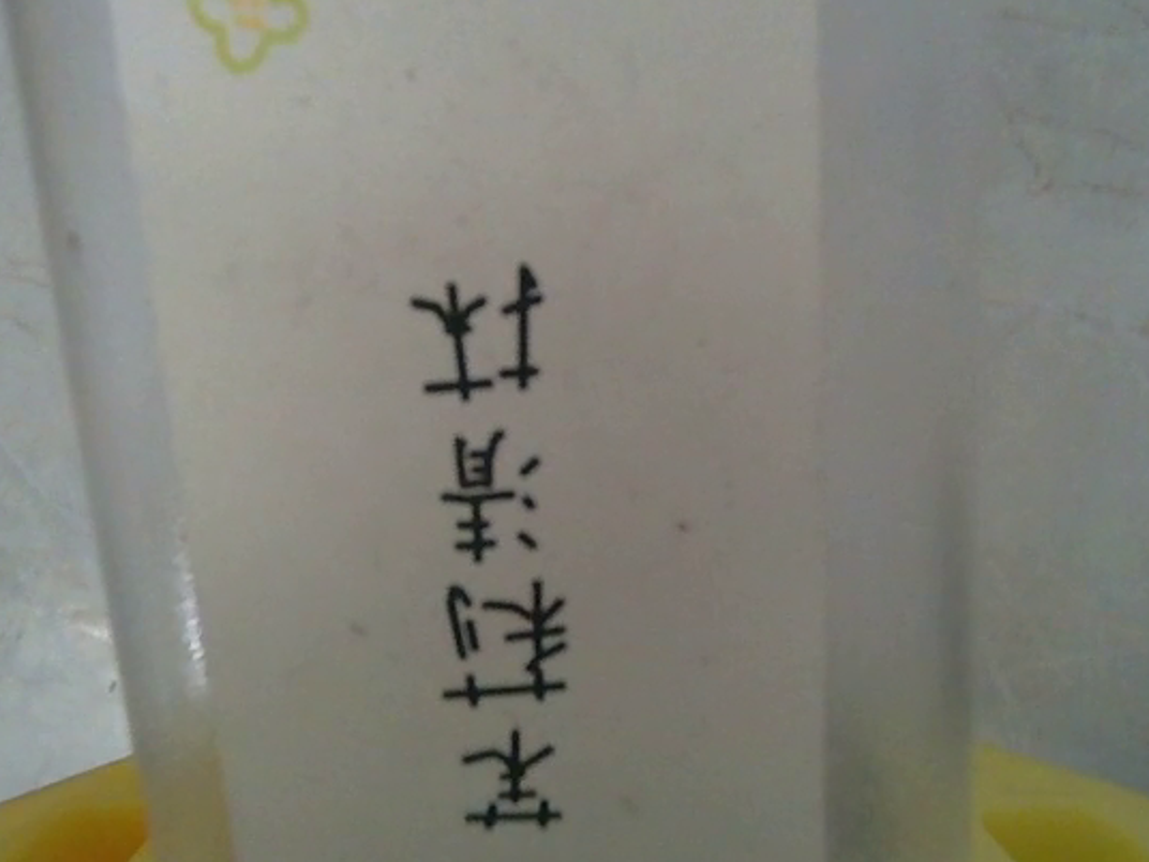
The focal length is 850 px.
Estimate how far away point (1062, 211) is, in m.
0.089
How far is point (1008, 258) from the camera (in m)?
0.090
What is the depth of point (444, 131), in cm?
4.0
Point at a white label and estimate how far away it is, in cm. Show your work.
Location: (479, 198)
Opposite edges: (177, 442), (814, 435)
Apparent size = sqrt((814 - 177)**2 + (442 - 435)**2) = 637 px
Real size ~ 3.2 cm
Depth = focal length * real size / apparent size = 850 * 3.2 / 637 = 4.3 cm
